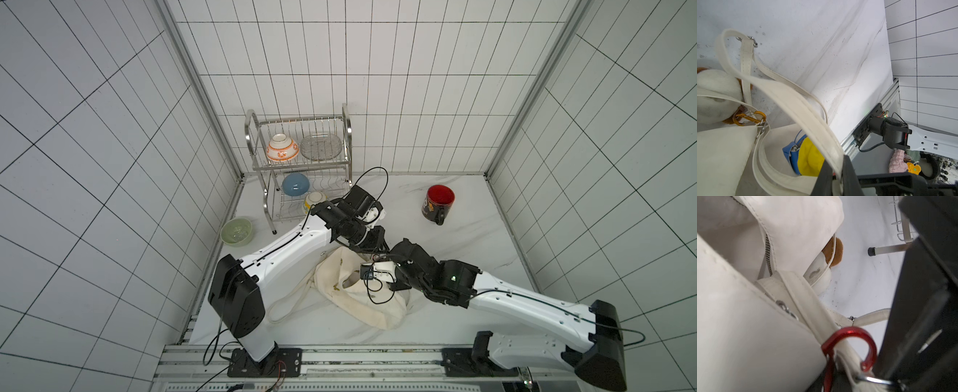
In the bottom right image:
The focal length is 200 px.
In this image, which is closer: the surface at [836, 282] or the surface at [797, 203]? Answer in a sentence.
The surface at [797, 203] is nearer.

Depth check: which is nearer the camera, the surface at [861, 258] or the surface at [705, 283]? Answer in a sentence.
It looks like the surface at [705, 283] is nearer.

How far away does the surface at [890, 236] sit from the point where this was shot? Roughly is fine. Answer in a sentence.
The surface at [890, 236] sits about 0.43 m away.

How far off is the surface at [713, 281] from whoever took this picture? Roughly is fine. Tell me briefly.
0.06 m.

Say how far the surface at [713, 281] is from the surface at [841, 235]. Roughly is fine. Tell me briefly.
Around 0.30 m.

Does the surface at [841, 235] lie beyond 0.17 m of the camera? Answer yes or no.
Yes

